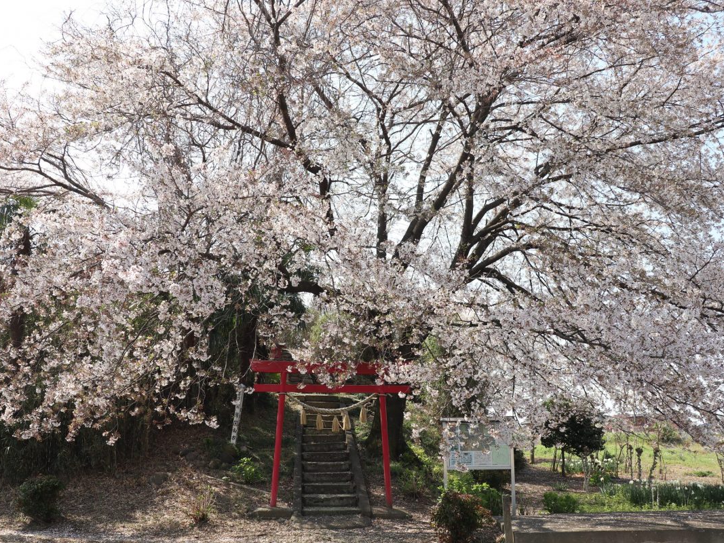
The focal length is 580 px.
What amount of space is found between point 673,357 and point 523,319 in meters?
1.42

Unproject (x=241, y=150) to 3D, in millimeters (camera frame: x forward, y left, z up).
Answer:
(7243, 1500, 1512)

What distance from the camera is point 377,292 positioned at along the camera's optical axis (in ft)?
20.9

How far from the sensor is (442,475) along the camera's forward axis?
10.0 m

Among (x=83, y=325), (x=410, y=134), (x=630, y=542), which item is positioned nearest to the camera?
(x=630, y=542)

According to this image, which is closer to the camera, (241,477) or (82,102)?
(82,102)

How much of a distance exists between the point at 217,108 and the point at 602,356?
525 cm

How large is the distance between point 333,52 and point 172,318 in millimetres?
3628

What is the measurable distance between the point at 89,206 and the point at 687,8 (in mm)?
7147

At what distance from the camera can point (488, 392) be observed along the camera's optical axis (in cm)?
692

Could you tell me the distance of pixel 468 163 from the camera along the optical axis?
7.20m

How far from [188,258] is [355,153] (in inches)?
98.1

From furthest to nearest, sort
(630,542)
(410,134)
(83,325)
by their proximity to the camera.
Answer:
(410,134)
(83,325)
(630,542)

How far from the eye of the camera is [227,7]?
6722 millimetres

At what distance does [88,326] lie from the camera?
6569mm

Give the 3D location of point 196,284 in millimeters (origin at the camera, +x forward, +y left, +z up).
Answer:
(5874, 1681, -135)

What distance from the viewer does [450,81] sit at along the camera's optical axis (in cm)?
654

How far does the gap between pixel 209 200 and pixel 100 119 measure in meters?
2.11

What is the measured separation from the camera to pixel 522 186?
6.63 metres

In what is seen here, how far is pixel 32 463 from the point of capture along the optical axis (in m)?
8.95

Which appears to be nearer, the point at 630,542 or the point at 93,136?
the point at 630,542

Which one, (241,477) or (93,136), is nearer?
(93,136)

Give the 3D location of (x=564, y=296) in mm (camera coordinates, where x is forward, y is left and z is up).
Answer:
(6533, -2241, -275)
